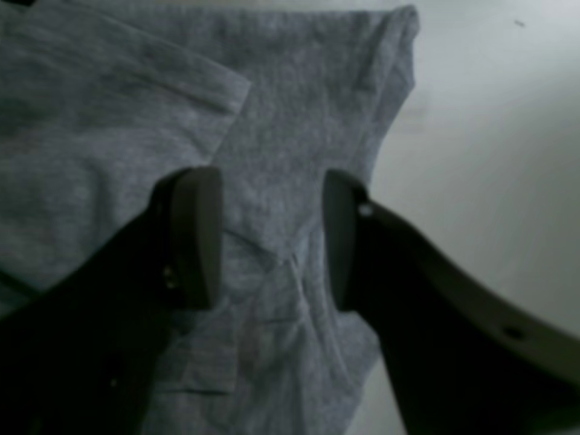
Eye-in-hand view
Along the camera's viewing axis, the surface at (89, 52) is 158 mm out.
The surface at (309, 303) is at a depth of 170 mm.
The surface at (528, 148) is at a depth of 196 mm.
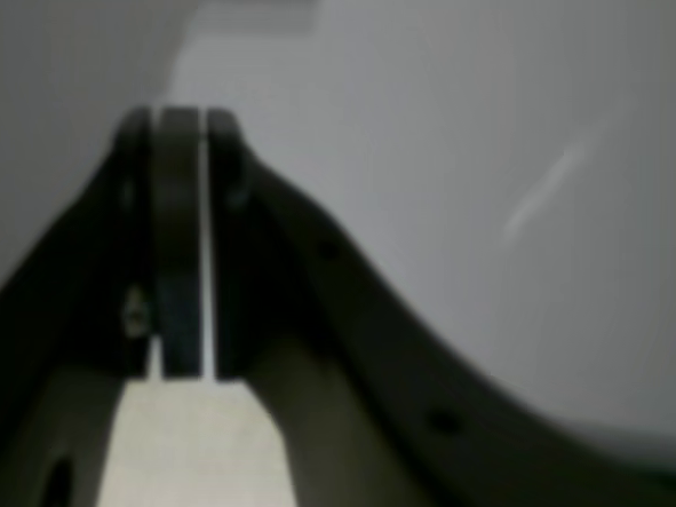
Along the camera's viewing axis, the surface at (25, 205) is 172 mm out.
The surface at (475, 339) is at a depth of 218 mm.
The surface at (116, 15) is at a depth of 161 mm.
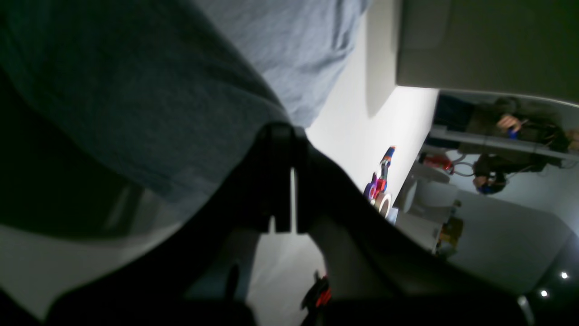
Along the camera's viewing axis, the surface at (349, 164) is 602 mm out.
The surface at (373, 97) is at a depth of 613 mm.
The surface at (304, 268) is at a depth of 540 mm.
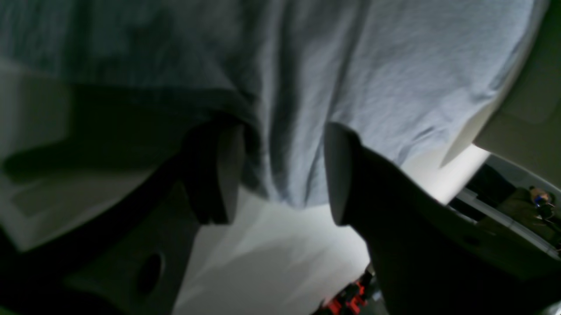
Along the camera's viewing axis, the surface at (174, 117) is 92 mm out.
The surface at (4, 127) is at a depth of 66 mm.
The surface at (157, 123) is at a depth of 90 mm.
